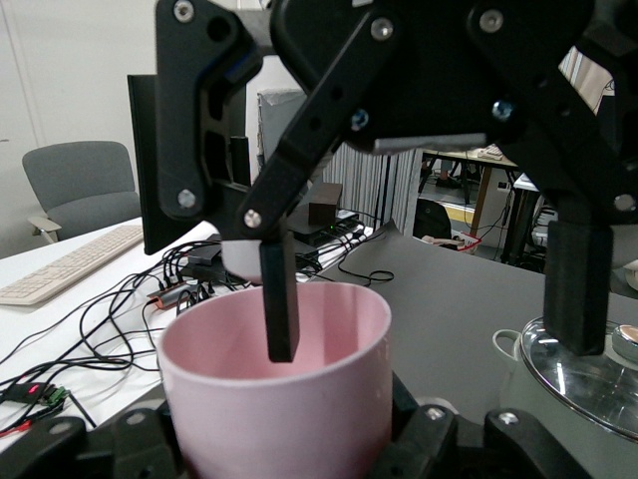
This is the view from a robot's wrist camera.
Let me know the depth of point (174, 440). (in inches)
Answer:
4.6 in
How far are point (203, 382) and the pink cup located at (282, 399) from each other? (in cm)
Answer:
1.9 cm
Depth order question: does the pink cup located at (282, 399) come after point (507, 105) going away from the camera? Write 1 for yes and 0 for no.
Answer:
0
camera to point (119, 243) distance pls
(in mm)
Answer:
1066 mm
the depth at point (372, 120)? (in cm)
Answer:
11.3 cm
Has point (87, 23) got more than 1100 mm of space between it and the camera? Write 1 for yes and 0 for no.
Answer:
1
